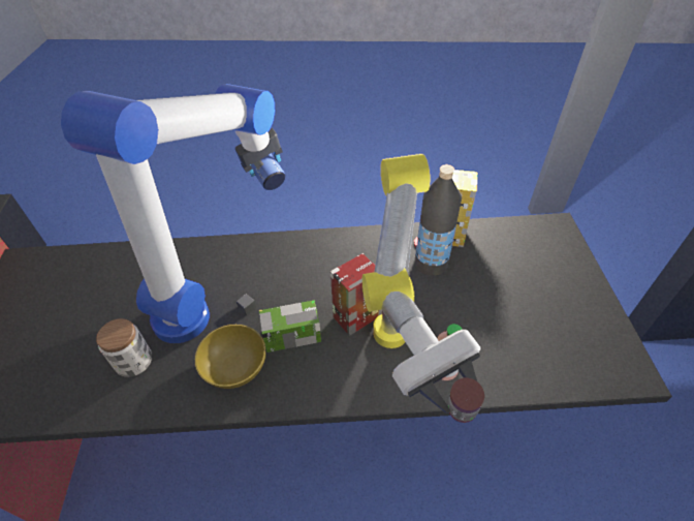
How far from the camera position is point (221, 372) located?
1.084 metres

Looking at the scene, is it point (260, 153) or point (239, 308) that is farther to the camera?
point (260, 153)

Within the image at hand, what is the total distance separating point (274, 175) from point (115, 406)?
71.1 cm

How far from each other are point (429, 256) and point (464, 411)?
62.5 cm

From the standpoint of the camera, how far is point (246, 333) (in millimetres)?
1112

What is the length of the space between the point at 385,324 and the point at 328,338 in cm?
14.9

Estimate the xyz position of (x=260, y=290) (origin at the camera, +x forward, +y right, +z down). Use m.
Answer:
(1.245, -0.225, 0.079)

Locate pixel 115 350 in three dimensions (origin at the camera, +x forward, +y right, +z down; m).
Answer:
(1.002, -0.491, 0.191)

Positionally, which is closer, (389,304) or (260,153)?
(389,304)

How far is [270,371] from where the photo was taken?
1.090 m

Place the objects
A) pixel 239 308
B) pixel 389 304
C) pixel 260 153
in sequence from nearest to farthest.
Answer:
pixel 389 304
pixel 239 308
pixel 260 153

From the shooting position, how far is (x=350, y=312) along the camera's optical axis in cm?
108.4

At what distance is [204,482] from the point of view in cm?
161.6

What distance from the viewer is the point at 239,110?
1086 mm

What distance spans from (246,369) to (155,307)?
249 mm

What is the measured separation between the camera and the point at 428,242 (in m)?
1.188

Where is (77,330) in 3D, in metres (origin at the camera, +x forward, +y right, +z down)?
(1.170, -0.668, 0.173)

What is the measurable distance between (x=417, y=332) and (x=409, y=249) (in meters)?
0.236

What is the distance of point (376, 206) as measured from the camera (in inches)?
99.20

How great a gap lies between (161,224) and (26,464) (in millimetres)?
999

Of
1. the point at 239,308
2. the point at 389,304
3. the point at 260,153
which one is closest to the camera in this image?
the point at 389,304

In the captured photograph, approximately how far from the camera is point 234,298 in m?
1.230
